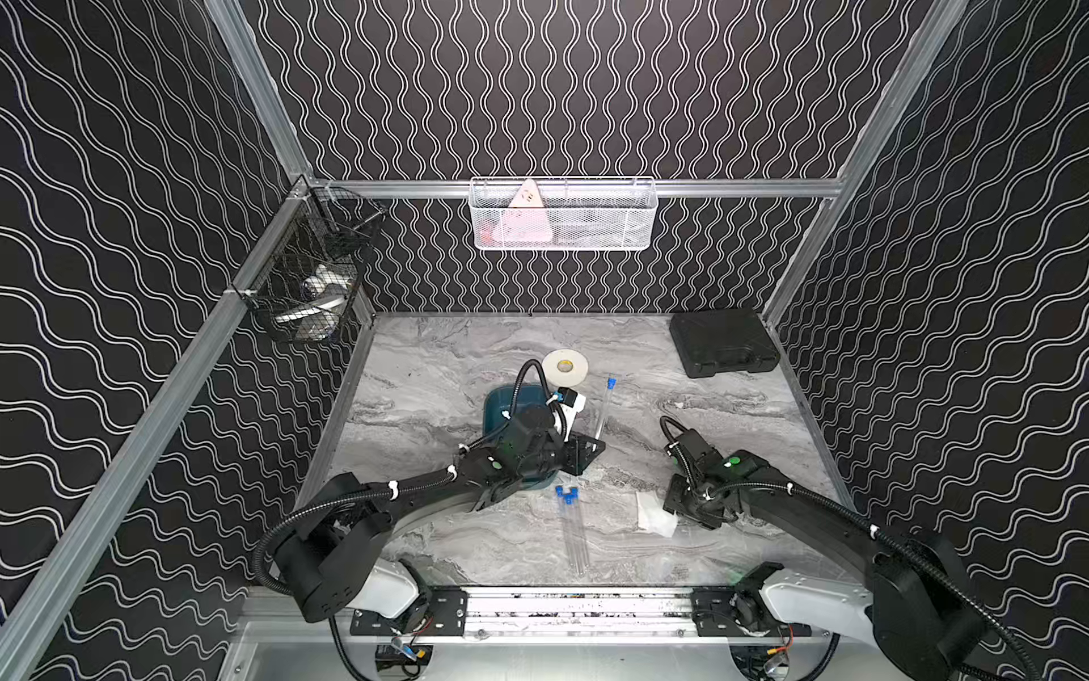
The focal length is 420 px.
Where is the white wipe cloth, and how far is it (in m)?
(650, 516), 0.849 m
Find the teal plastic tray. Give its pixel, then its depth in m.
(498, 399), 0.986 m
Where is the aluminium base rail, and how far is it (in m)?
(413, 612), 0.652 m
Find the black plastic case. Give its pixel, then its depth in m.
(710, 341), 1.098 m
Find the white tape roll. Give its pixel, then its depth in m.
(562, 368), 1.109 m
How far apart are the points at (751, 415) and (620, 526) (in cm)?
43.5
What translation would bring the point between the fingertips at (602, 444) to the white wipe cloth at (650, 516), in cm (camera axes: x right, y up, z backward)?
10.2, -15.2, -4.1
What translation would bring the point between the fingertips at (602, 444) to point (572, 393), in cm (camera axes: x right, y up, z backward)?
-6.1, 10.2, 5.1
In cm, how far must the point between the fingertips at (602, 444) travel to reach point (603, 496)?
16.0
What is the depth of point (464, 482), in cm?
57.8
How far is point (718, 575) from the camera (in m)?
0.805
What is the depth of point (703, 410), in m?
1.039
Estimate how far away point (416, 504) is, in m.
0.501
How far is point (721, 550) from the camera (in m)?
0.832
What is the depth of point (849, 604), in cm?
50.8
